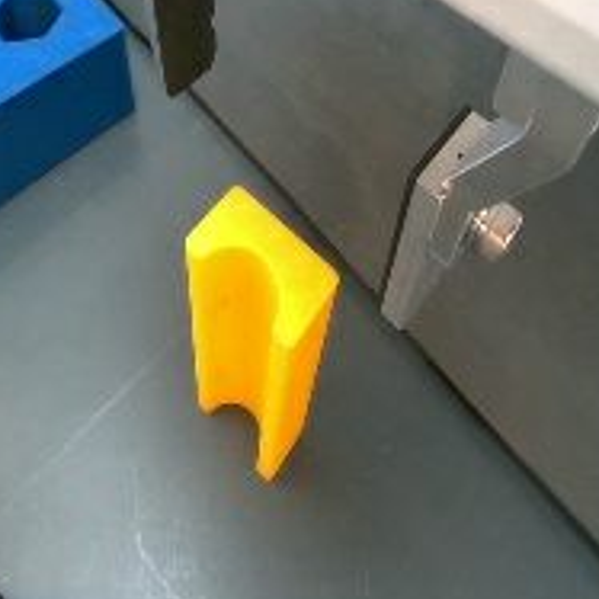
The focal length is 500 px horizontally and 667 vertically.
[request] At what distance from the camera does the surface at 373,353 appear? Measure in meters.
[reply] 0.279 meters
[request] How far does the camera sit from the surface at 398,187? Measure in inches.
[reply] 10.8 inches
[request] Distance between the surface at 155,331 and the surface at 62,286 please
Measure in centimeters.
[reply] 5.8 centimeters
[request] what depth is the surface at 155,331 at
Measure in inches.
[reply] 10.5 inches
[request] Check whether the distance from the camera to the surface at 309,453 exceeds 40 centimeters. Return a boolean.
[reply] false
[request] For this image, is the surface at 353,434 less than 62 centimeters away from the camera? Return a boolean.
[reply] true
